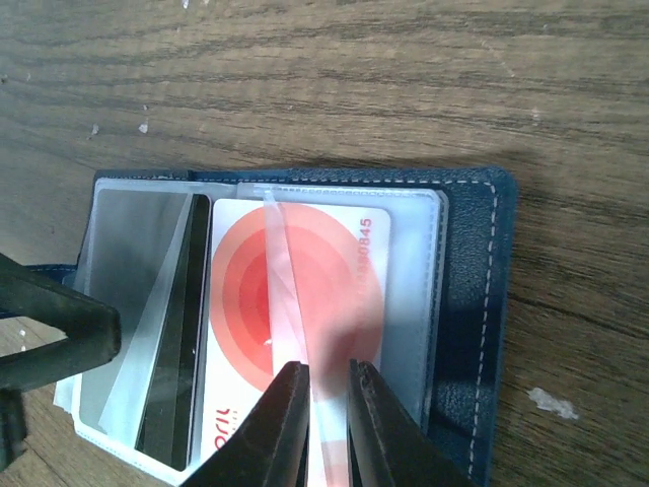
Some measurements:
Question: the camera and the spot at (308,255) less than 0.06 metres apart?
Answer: No

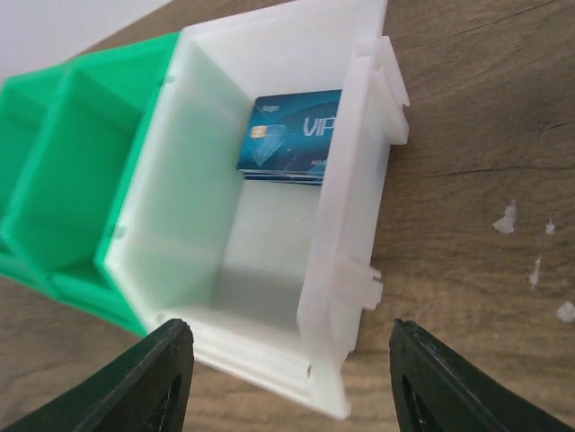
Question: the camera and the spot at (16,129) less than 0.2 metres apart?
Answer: No

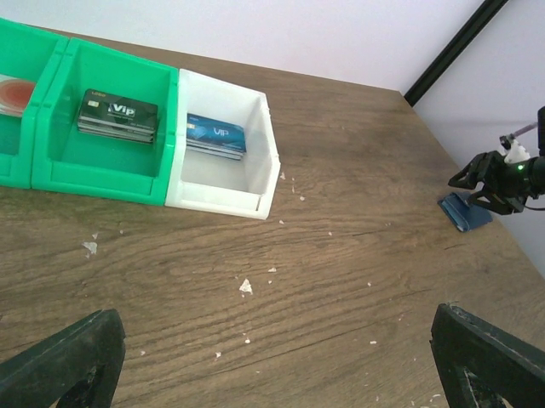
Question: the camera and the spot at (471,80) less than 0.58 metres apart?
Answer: No

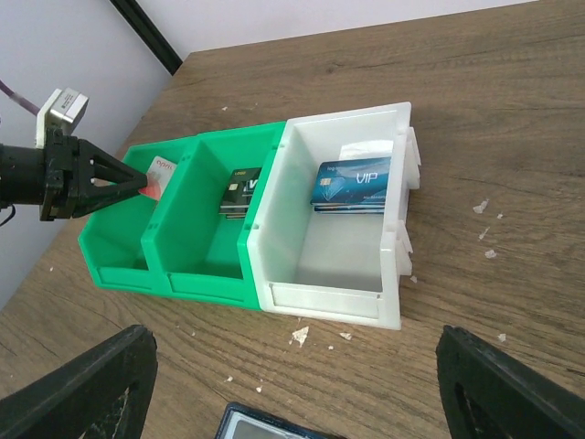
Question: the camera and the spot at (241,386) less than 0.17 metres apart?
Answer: No

